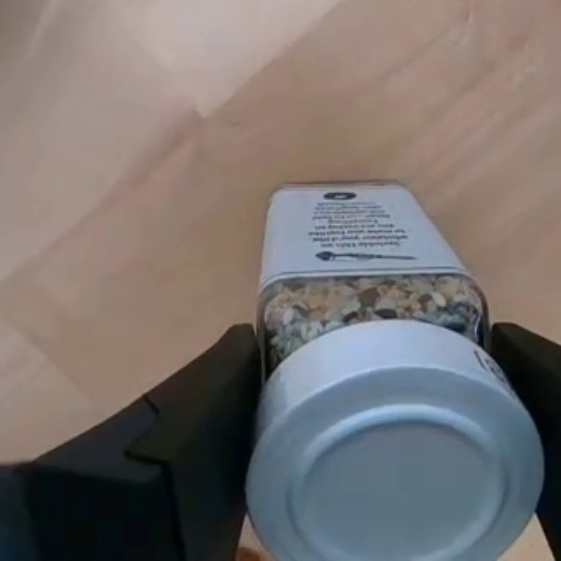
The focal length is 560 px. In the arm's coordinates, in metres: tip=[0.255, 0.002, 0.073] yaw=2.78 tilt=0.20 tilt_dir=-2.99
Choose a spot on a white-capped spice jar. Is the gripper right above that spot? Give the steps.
White-capped spice jar: at (370, 295)
Where the gripper would land: (371, 353)
Error right in the image ≈ -0.003 m
Error up in the image ≈ 0.016 m
Image right, in the arm's axes = (cos(yaw), sin(yaw)) = (cos(2.78), sin(2.78)) = (-0.935, 0.354)
Image up, in the arm's axes = (-sin(yaw), cos(yaw)) = (-0.354, -0.935)
Move = error right × image right + error up × image up = -0.003 × (-0.935, 0.354) + 0.016 × (-0.354, -0.935) = (-0.003, -0.016) m
Target = tip + move = (0.255, 0.002) + (-0.003, -0.016) = (0.252, -0.014) m
Length of the move = √((-0.003)² + (-0.016)²) = 0.016 m
Lined up (within 0.02 m)? 0.016 < 0.02, so yes
